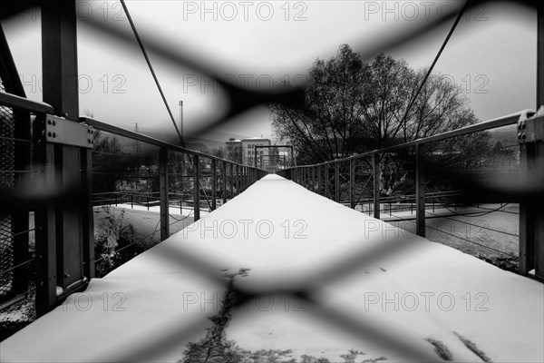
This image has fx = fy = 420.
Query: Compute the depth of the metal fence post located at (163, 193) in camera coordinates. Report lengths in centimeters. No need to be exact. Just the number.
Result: 494
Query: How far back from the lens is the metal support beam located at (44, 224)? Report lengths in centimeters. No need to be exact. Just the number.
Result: 260
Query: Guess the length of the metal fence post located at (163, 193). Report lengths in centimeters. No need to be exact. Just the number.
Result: 108
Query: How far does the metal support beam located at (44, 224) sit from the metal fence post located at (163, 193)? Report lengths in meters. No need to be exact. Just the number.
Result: 2.35
